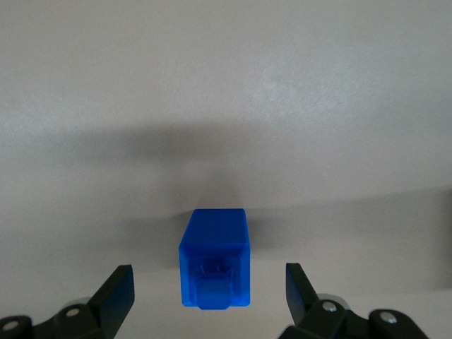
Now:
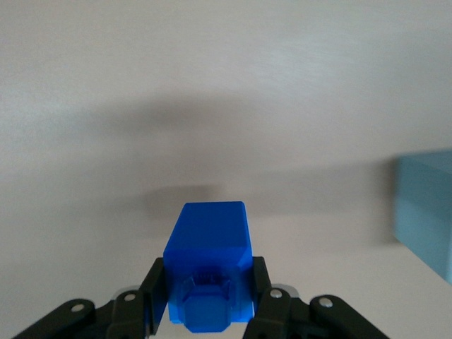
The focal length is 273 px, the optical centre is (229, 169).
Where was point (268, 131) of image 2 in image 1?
[322, 145]
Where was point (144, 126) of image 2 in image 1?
[183, 132]
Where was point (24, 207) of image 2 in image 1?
[34, 218]
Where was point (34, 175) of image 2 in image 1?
[50, 181]
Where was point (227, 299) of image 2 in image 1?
moved
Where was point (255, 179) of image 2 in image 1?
[303, 200]
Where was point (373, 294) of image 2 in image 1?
out of view
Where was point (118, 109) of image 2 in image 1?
[155, 111]
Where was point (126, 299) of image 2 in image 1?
on the gripper
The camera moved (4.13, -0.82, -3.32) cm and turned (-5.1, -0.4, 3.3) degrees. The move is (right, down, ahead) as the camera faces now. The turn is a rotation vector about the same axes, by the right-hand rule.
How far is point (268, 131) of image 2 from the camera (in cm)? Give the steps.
Match in image 1: (322, 145)
Lens distortion: small
Corrected for the turn = (322, 145) rotated by (5.1, 0.4, -3.3) degrees = (323, 115)
Parallax in x = 323 - 268 = 55 px
Pixels from centre = 323 - 229 = 94 px
Depth = (focal length * move right - pixels from centre * move ahead) / parallax = (273 * 4.13 - 94 * (-3.32)) / 55 = (1127.49 - (-312.08)) / 55 = 1439.57 / 55 = 26.2 cm
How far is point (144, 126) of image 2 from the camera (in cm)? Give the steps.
Match in image 1: (183, 132)
Lens distortion: small
Corrected for the turn = (183, 132) rotated by (5.1, 0.4, -3.3) degrees = (181, 110)
Parallax in x = 181 - 144 = 37 px
Pixels from centre = 181 - 229 = -48 px
Depth = (focal length * move right - pixels from centre * move ahead) / parallax = (273 * 4.13 - (-48) * (-3.32)) / 37 = (1127.49 - 159.36) / 37 = 968.13 / 37 = 26.2 cm
